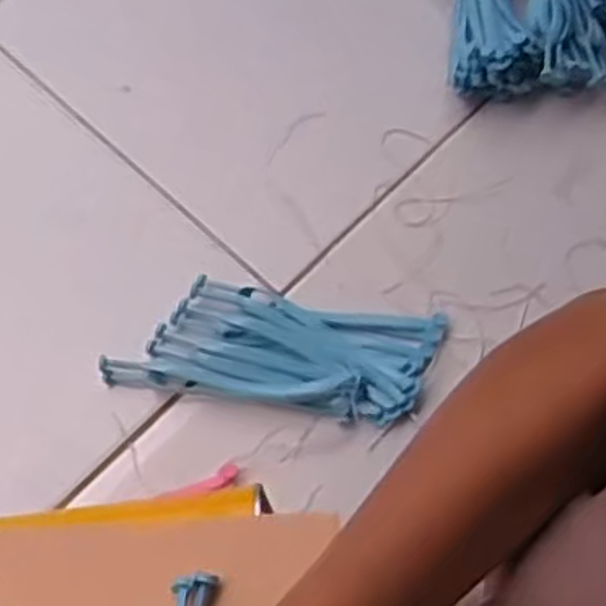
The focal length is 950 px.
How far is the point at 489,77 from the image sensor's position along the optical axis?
77.4 cm

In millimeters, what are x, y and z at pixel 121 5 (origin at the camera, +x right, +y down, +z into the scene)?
(-165, -272, 899)

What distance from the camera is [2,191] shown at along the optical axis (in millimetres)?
808

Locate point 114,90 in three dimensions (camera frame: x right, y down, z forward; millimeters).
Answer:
(-161, -183, 844)

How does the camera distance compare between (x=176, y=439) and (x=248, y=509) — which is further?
(x=176, y=439)

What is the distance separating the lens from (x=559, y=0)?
775 millimetres

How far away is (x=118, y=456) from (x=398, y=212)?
0.292m

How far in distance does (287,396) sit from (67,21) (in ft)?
1.393

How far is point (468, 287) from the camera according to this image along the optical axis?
74.9 centimetres

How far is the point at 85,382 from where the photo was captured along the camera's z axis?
743mm

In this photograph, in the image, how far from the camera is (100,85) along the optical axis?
2.770ft

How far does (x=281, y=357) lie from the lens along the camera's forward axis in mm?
729

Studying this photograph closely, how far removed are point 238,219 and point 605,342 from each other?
1.569 ft

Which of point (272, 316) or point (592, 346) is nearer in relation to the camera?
point (592, 346)

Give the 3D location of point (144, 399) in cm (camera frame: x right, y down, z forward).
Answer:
(-11.9, 7.4, 73.0)

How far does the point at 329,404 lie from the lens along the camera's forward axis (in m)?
0.710

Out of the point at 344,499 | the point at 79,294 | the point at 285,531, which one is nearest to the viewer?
the point at 285,531

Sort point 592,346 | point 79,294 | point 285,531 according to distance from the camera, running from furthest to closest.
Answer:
1. point 79,294
2. point 285,531
3. point 592,346

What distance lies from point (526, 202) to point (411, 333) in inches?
5.87

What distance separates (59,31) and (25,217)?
196 millimetres

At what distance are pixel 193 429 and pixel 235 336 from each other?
0.077m

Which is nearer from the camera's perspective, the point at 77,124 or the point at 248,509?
the point at 248,509

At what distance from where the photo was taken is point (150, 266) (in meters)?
0.770
